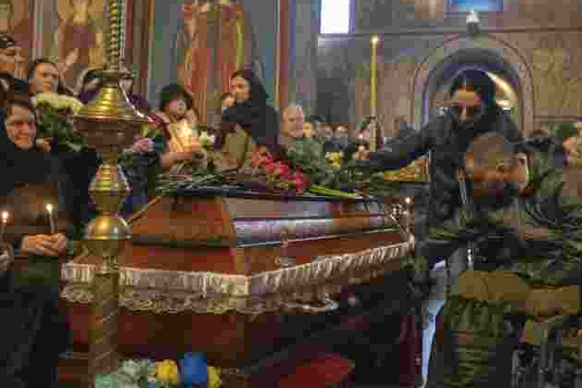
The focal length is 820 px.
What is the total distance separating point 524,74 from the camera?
18670 millimetres

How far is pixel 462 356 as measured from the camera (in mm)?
3184

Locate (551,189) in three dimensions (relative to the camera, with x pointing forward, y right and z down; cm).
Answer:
(339, 109, -2)

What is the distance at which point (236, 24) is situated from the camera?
988 cm

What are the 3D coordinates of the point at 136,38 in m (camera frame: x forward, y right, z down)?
(10.04, -1.88, -1.90)

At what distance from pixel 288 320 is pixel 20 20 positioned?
29.0 feet

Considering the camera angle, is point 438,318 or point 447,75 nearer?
point 438,318

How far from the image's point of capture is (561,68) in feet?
60.6

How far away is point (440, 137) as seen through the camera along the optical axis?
449 cm

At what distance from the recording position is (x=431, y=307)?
7492mm

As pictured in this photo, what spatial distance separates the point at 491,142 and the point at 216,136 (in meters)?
2.26

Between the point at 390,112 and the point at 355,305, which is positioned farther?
the point at 390,112

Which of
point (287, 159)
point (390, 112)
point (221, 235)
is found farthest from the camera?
point (390, 112)

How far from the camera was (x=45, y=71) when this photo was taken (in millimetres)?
4507

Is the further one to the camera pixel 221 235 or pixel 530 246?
pixel 530 246

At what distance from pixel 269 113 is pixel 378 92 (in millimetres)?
14409

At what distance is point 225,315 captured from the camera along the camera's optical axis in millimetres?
2443

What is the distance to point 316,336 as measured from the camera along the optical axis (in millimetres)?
2994

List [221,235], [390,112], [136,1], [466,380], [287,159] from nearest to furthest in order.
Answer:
1. [221,235]
2. [466,380]
3. [287,159]
4. [136,1]
5. [390,112]

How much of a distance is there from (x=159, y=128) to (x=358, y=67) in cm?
1570

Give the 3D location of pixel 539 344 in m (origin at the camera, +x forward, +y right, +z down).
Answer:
(3.12, 0.95, 0.58)

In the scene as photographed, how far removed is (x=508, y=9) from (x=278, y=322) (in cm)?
1762

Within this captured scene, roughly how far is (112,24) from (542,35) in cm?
1781
